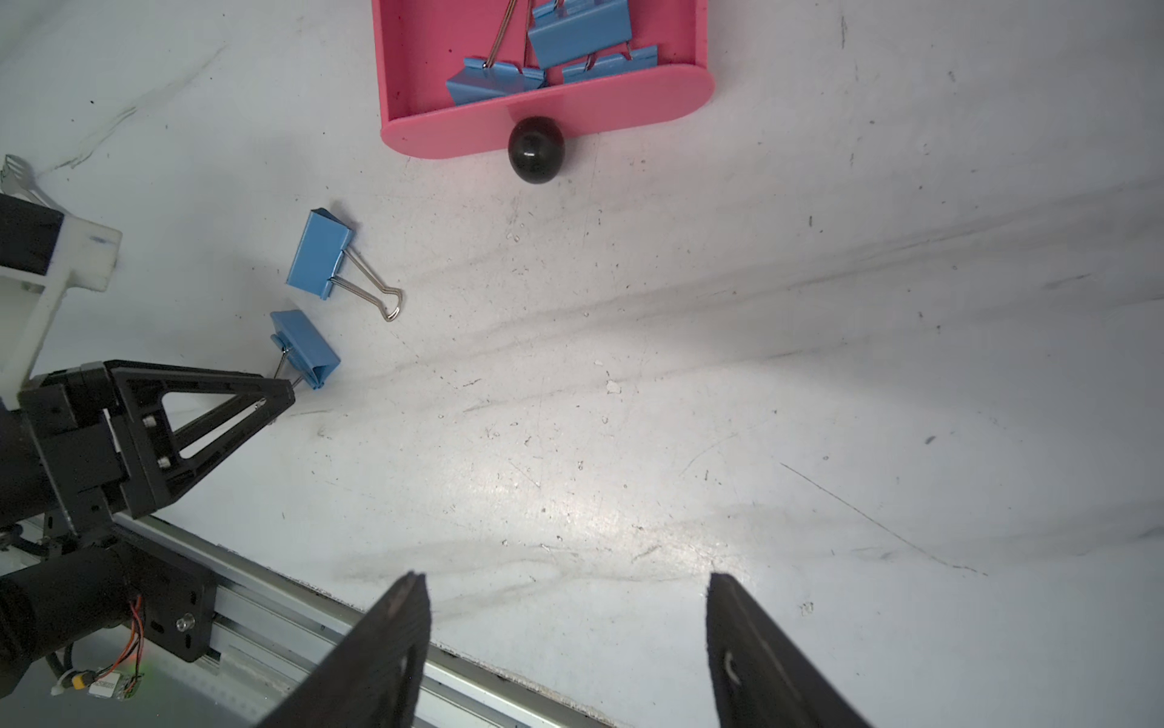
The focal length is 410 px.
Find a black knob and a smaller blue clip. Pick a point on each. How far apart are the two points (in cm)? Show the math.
Black knob: at (535, 140), depth: about 20.8 cm
Smaller blue clip: at (479, 82), depth: about 22.7 cm
Gap in the image plane: about 5.2 cm
Depth gap = 22.7 - 20.8 = 1.9 cm
Distance = sqrt(gap in the image plane^2 + depth gap^2) = sqrt(5.2^2 + 1.9^2) = 5.5 cm
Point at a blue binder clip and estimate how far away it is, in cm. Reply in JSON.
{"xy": [325, 244], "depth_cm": 26.6}
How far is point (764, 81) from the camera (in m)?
0.210
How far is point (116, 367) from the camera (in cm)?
18.6
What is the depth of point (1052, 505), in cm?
18.4
